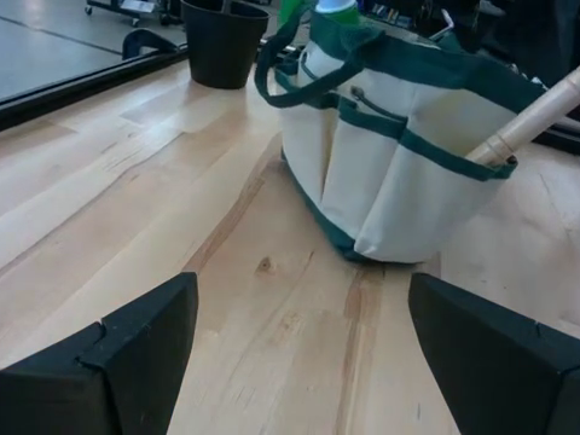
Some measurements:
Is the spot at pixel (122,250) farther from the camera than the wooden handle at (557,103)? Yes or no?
Yes.

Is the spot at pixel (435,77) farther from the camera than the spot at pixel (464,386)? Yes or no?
Yes.

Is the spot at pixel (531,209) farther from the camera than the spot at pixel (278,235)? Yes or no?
Yes.

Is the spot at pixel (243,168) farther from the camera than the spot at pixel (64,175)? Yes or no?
Yes.

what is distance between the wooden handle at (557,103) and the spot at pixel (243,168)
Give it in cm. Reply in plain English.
The spot at pixel (243,168) lies at a distance from the wooden handle at (557,103) of about 23.5 centimeters.

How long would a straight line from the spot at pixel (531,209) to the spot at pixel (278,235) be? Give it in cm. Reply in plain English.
The direct distance between the spot at pixel (531,209) and the spot at pixel (278,235) works out to 28.0 centimeters.

